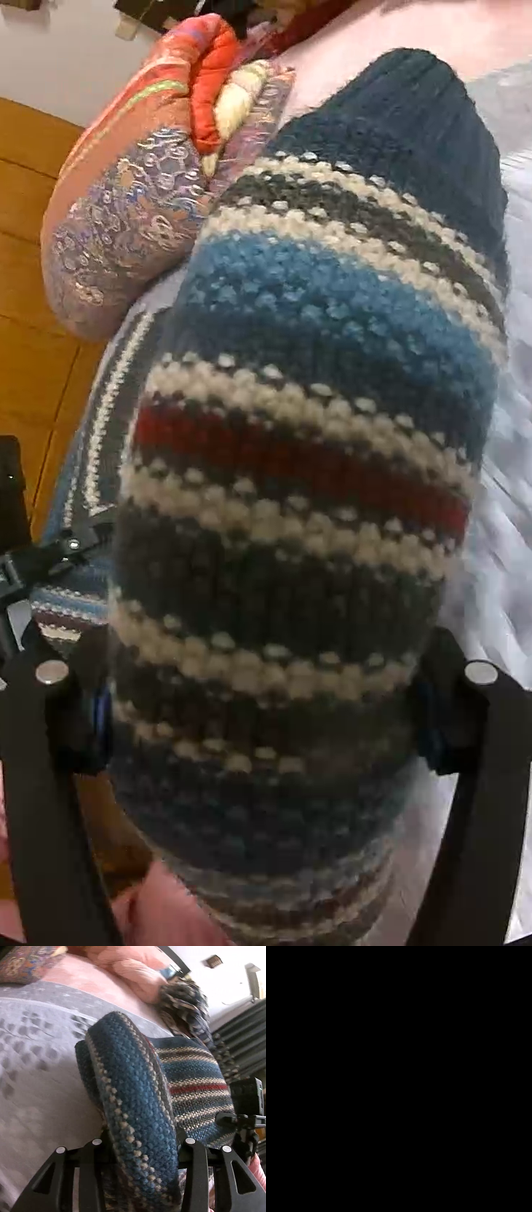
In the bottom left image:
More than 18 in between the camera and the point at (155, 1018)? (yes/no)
yes
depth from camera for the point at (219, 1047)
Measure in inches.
83.7
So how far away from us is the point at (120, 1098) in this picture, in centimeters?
6.7
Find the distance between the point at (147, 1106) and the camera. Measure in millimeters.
66
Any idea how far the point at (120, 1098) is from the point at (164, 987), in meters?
0.759
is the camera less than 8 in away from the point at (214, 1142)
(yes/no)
yes
